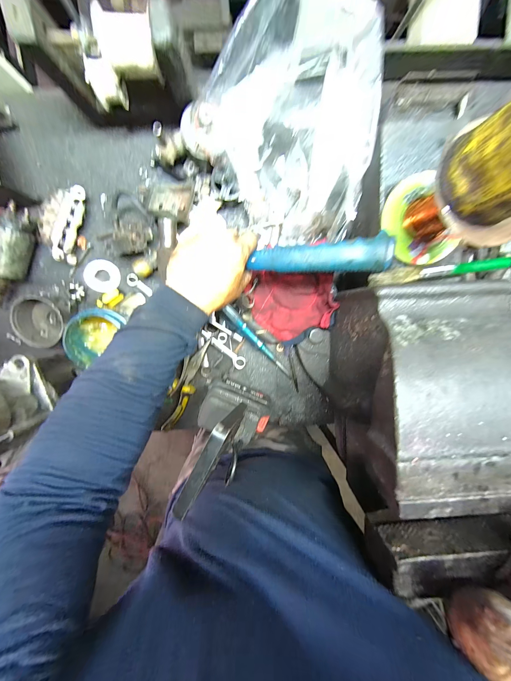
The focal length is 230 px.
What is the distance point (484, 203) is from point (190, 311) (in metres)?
0.261

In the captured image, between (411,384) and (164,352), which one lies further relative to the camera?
(164,352)

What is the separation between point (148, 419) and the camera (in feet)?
0.818

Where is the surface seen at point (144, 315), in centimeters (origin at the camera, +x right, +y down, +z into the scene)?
(-11.2, -2.6, 23.6)

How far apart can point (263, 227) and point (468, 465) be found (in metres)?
0.382

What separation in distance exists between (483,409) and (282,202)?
0.362 meters

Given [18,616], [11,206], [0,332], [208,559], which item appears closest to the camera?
[18,616]

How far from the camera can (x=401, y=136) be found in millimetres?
254

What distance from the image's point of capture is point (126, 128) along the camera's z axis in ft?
1.189

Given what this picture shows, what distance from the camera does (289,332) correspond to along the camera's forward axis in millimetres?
402

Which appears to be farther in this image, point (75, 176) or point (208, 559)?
point (75, 176)

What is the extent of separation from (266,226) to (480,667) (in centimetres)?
48.1

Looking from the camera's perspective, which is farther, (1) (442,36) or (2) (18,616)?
(1) (442,36)

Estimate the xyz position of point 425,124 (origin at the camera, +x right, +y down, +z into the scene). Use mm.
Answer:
(184, -234, 253)

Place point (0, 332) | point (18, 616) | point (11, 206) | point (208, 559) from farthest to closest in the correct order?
point (0, 332) > point (11, 206) > point (208, 559) > point (18, 616)

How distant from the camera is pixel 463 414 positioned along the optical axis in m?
0.192

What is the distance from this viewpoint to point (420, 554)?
0.630 feet

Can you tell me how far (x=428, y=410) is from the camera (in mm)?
191

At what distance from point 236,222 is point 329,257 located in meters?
0.207

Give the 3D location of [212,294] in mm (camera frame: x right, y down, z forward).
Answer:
(-49, -53, 265)

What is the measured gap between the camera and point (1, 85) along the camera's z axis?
1.463 ft

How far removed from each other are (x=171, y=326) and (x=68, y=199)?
299 mm

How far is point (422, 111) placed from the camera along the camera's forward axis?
39.1 centimetres
